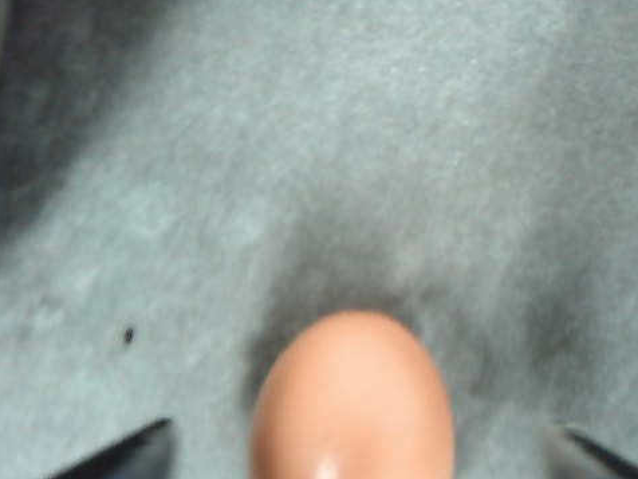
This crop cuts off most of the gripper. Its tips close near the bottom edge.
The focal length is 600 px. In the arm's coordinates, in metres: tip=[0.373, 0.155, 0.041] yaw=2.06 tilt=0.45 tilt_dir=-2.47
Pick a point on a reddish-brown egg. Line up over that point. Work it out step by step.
Reddish-brown egg: pixel (350, 455)
Going straight down, the gripper lands at: (376, 462)
Error right in the image: about -0.004 m
Error up in the image: about 0.002 m
Image right, in the arm's axes = (cos(yaw), sin(yaw)) = (cos(2.06), sin(2.06)) = (-0.470, 0.883)
Image up, in the arm's axes = (-sin(yaw), cos(yaw)) = (-0.883, -0.470)
Move = error right * image right + error up * image up = -0.004 * (-0.470, 0.883) + 0.002 * (-0.883, -0.470) = (0.000, -0.004) m
New position = tip + move = (0.373, 0.155) + (0.000, -0.004) = (0.373, 0.151) m
Length of the move = sqrt(0.000^2 + (-0.004)^2) = 0.004 m
Lined up already (within 0.02 m)? 0.004 < 0.02, so yes
